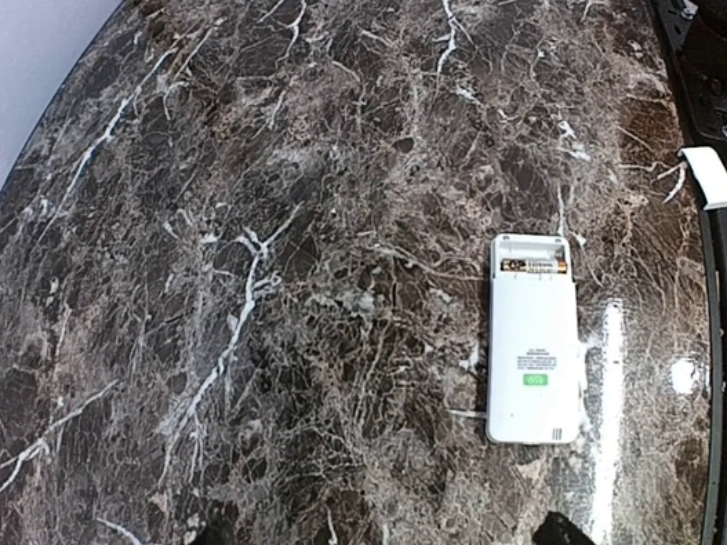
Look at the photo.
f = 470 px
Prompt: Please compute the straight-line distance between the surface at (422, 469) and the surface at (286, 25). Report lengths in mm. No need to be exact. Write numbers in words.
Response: Four hundred forty-nine millimetres

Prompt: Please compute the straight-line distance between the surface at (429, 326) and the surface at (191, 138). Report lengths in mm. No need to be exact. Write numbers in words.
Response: Two hundred seventy-nine millimetres

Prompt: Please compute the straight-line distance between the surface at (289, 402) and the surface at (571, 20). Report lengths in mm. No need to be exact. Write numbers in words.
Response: Four hundred fifty millimetres

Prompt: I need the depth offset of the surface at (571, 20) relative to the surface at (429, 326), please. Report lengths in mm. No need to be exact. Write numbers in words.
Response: One hundred eight millimetres

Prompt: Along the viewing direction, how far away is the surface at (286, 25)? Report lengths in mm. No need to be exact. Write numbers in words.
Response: Four hundred sixty-three millimetres

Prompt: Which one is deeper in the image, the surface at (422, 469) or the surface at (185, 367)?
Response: The surface at (185, 367)

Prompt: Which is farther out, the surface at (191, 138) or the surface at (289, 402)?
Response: The surface at (191, 138)

